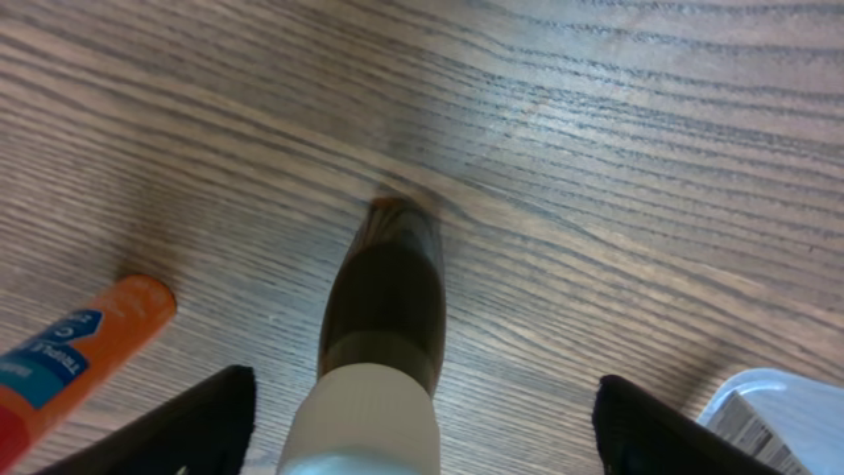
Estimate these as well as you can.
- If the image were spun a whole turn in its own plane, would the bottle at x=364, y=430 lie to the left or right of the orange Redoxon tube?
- right
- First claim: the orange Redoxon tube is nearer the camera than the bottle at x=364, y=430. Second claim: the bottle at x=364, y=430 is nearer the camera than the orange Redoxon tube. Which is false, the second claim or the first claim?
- the first claim
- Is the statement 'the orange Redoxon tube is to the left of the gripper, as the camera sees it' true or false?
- true
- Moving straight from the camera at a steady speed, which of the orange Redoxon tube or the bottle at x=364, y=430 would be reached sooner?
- the bottle
